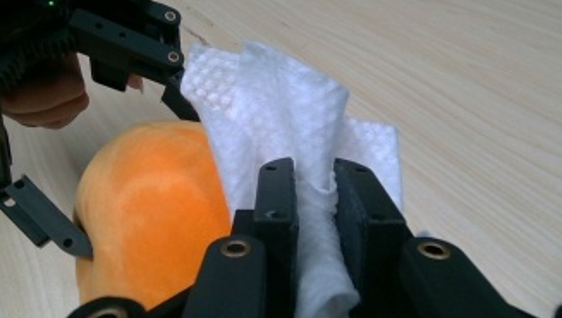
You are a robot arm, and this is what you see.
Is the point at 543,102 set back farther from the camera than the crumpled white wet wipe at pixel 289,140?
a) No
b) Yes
b)
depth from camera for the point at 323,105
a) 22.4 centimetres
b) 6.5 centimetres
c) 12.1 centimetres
c)
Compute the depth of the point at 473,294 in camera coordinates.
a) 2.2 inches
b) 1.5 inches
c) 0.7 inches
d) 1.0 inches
a)
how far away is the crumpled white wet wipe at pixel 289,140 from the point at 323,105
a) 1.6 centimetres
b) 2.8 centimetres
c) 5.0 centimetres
a)
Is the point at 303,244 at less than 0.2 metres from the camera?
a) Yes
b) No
a)
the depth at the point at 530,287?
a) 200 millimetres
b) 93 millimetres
a)
